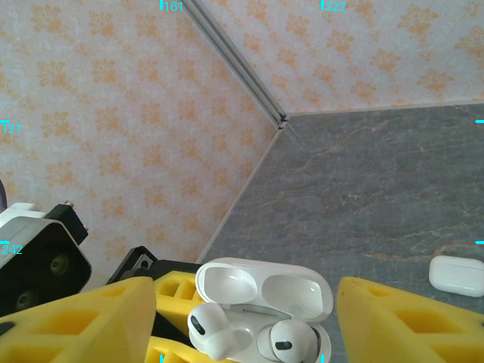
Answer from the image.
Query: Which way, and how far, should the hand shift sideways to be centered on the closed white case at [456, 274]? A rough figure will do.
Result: Close to 257 mm to the right.
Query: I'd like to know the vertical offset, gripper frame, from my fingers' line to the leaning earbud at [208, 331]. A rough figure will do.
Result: Jog 31 mm down.
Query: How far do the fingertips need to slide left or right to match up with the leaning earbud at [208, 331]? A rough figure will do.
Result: About 15 mm to the left, I think.
